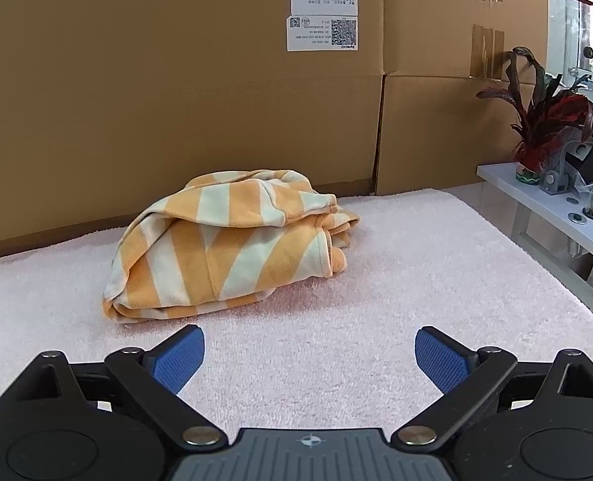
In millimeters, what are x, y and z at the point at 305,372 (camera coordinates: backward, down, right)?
(-235, 88, 5)

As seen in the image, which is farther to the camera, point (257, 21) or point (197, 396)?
point (257, 21)

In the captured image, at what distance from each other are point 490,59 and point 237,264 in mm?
437

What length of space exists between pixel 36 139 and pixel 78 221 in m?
0.117

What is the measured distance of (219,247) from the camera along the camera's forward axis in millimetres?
285

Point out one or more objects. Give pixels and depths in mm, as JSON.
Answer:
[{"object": "red-leaved plant", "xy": [550, 116], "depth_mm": 372}, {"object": "towel", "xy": [230, 247], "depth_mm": 285}]

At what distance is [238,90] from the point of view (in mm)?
364

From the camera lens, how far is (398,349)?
24.3 centimetres

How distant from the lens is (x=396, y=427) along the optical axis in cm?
18.9

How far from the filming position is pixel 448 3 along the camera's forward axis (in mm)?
357

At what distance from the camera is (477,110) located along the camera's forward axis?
1.488 ft

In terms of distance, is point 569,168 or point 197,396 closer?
point 197,396

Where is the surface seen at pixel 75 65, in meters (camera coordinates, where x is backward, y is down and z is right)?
(-0.303, -0.183, -0.235)

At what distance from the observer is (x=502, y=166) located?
1.651 feet

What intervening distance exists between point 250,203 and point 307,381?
0.468 feet

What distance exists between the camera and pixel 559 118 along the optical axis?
0.356m

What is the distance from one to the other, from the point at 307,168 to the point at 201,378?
0.935 feet
